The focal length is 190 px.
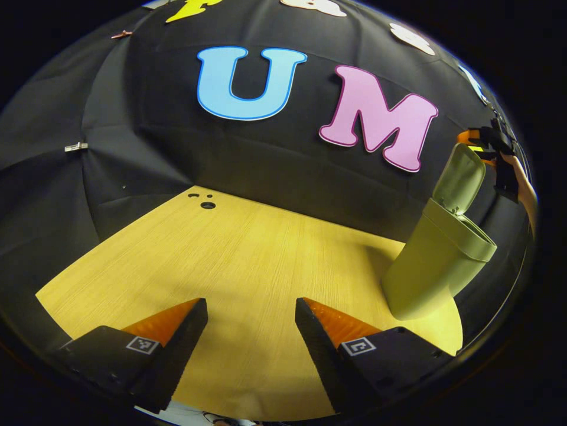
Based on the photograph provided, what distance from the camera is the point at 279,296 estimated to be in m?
0.355

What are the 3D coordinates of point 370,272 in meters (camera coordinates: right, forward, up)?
(0.273, 0.509, -0.198)

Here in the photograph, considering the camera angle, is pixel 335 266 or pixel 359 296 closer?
pixel 359 296

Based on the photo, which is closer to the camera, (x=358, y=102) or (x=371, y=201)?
(x=358, y=102)

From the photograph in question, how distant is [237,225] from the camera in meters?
0.565

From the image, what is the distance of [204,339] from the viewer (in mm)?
216

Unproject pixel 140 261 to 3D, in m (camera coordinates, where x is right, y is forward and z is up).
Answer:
(-0.308, 0.313, -0.120)

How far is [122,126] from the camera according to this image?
457 mm

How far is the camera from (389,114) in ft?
1.451

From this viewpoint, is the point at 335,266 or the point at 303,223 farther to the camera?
the point at 303,223

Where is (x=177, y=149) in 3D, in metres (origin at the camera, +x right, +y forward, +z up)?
(-0.383, 0.588, 0.274)

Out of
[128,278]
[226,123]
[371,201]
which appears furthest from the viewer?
[371,201]

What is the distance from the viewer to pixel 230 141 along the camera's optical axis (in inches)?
22.33

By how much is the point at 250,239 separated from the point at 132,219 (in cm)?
57.7

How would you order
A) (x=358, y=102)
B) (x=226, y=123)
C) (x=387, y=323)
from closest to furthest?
(x=387, y=323), (x=358, y=102), (x=226, y=123)

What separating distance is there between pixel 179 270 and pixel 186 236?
133 mm

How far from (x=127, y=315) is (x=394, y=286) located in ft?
1.925

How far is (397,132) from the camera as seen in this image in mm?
464

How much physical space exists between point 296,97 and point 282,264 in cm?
53.5

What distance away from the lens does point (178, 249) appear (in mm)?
389

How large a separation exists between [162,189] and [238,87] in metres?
0.537

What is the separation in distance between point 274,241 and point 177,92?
653mm

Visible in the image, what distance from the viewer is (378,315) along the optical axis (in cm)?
35.2
